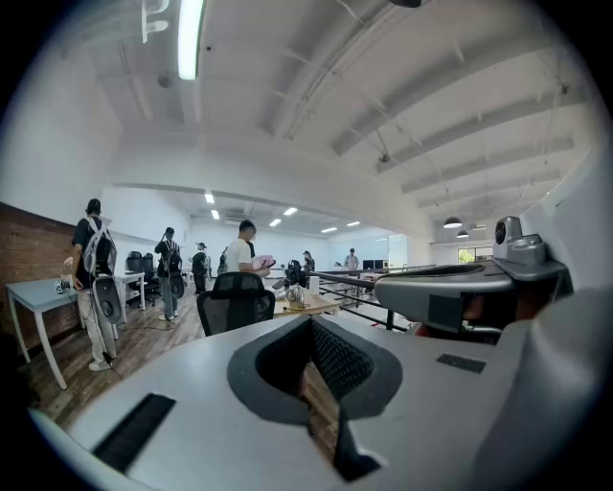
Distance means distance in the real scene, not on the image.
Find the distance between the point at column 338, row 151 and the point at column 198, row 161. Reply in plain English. The distance separating the point at column 338, row 151 and the point at column 198, row 161 is roughly 8.3 feet.
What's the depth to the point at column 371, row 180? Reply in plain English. The camera is separated from the point at column 371, row 180 by 11.4 feet.
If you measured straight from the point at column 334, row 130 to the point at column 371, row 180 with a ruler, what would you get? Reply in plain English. A string stretched from the point at column 334, row 130 to the point at column 371, row 180 would measure 6.0 feet.
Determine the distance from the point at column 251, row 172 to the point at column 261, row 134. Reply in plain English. The straight-line distance between the point at column 251, row 172 and the point at column 261, row 134 is 2.6 feet.
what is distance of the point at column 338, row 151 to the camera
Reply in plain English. The distance from the camera to the point at column 338, row 151 is 8.7 feet.
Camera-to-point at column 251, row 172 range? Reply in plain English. In camera coordinates, the point at column 251, row 172 has a depth of 6.5 feet.
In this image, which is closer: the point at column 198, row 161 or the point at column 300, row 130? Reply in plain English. Of the point at column 300, row 130 and the point at column 198, row 161, the one nearer the lens is the point at column 198, row 161.
